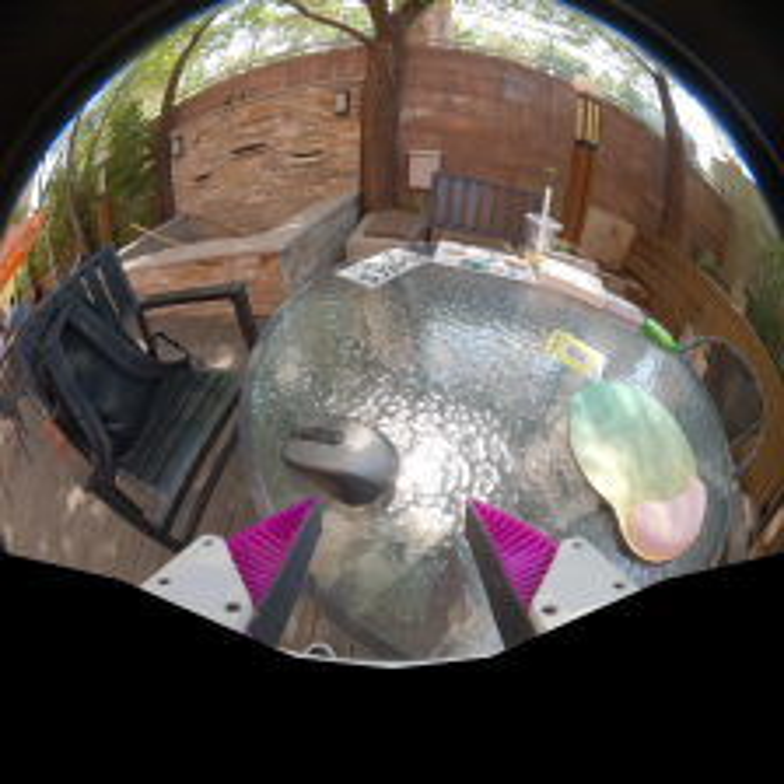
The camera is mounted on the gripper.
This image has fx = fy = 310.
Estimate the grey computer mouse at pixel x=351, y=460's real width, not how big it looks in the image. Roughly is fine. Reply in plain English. 5 cm or so.
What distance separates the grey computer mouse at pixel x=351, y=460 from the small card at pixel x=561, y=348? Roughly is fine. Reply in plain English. Roughly 33 cm in a straight line.
